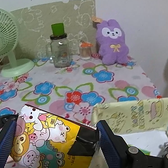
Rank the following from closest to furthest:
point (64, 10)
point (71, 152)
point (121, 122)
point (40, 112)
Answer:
point (71, 152) < point (40, 112) < point (121, 122) < point (64, 10)

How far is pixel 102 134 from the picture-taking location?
101mm

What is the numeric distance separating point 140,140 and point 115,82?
0.242 metres

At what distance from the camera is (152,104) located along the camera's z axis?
0.240 meters

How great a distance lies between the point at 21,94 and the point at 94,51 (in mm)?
431

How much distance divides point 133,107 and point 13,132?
8.04 inches

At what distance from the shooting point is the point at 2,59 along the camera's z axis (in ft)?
2.250

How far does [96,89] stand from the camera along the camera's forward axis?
44.3 centimetres

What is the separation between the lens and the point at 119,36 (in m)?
0.570

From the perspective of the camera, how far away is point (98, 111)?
0.755 feet

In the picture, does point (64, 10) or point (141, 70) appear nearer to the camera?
point (141, 70)

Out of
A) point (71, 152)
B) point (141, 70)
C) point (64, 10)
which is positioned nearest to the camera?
point (71, 152)

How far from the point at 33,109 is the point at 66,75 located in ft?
1.380

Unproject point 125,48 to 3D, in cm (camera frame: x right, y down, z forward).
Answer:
(18.4, -15.3, 57.4)

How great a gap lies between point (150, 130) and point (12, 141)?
11.19 inches

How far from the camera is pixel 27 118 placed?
108mm

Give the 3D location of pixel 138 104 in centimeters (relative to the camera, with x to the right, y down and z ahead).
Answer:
(10.0, 3.6, 23.8)

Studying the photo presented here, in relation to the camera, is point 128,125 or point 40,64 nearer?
point 128,125

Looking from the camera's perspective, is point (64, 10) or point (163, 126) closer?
point (163, 126)

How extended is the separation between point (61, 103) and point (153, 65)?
642 mm

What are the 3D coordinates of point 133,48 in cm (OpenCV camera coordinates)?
(27.6, -19.0, 70.7)

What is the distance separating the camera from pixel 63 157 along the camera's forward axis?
0.284ft

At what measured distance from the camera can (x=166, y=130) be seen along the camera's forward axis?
271 millimetres
